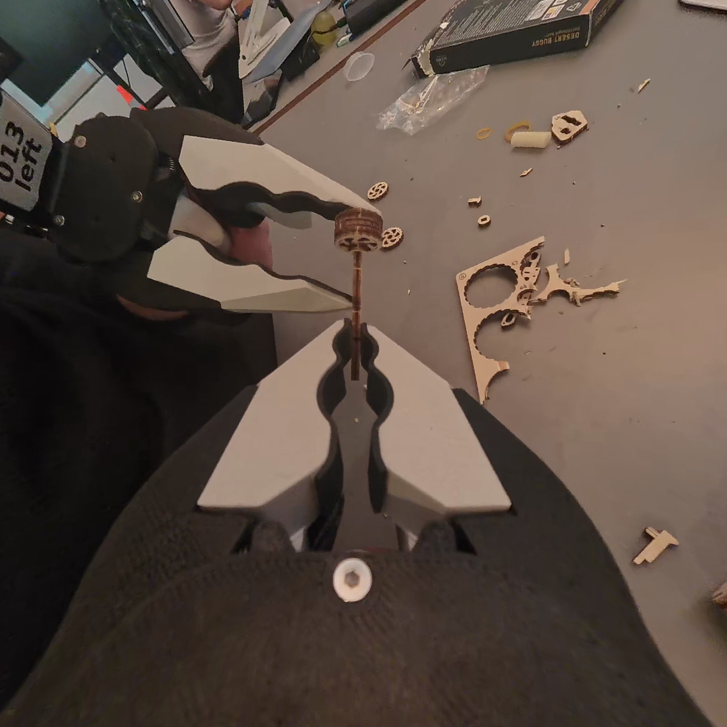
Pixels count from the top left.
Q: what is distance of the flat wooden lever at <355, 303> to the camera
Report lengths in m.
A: 0.145 m
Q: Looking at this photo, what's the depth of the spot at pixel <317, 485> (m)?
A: 0.069 m
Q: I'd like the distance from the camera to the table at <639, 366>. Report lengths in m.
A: 0.155 m
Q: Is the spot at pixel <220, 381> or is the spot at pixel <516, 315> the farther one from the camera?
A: The spot at pixel <220, 381>
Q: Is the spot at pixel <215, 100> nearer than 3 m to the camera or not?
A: Yep
